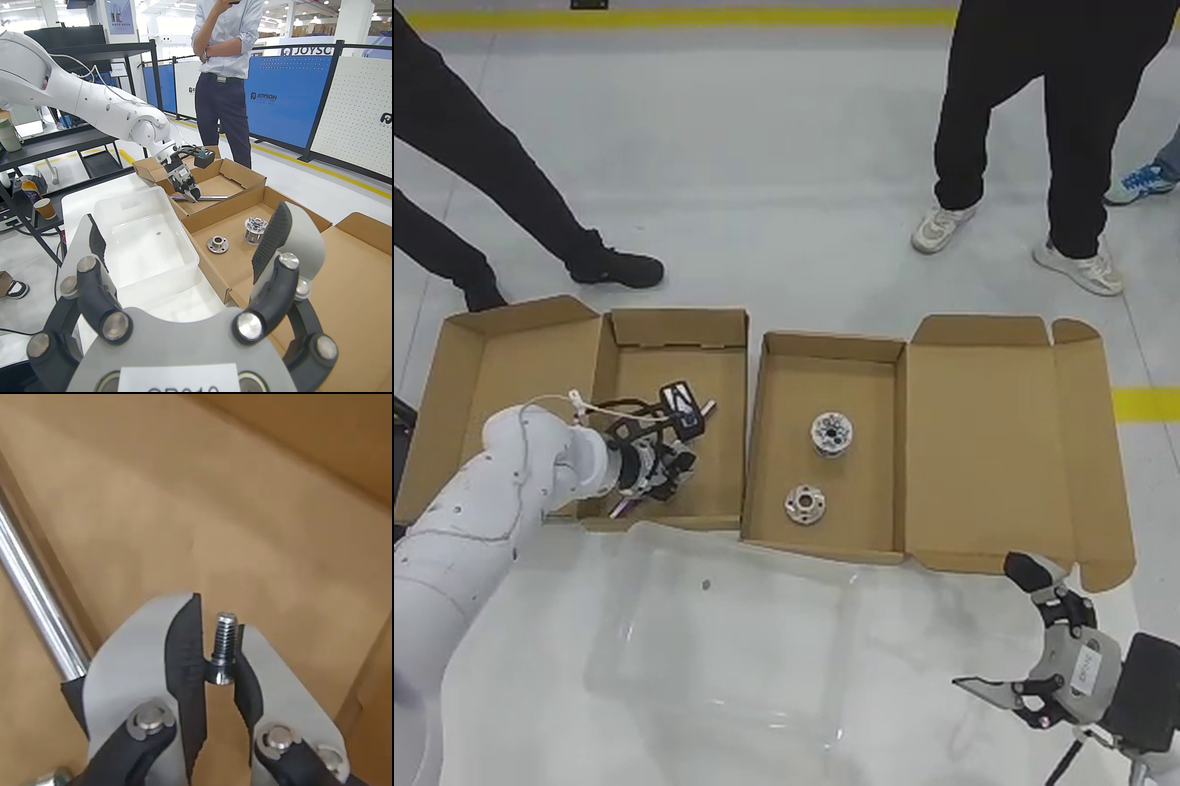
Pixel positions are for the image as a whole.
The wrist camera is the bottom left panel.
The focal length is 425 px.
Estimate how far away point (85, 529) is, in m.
0.16
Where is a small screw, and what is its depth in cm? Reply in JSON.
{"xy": [223, 652], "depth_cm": 12.7}
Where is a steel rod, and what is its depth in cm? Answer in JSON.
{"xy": [8, 534], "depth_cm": 14.5}
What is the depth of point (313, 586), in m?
0.17
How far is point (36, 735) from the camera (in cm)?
16.5
